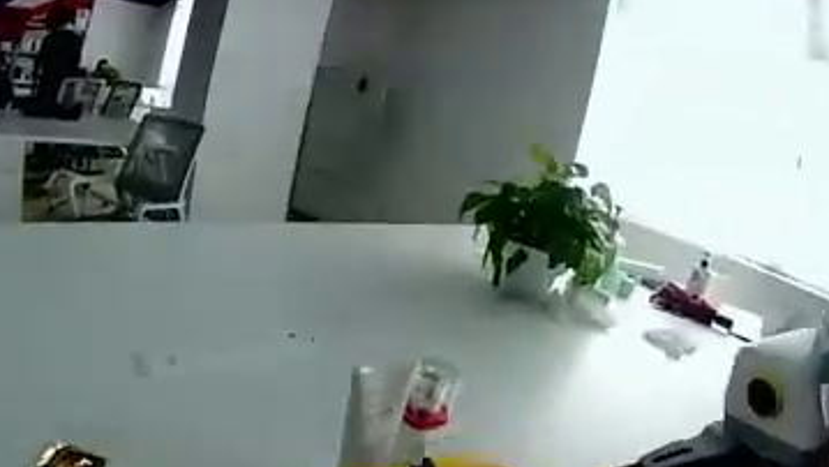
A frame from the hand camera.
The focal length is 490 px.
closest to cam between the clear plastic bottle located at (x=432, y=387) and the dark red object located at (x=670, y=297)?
clear plastic bottle
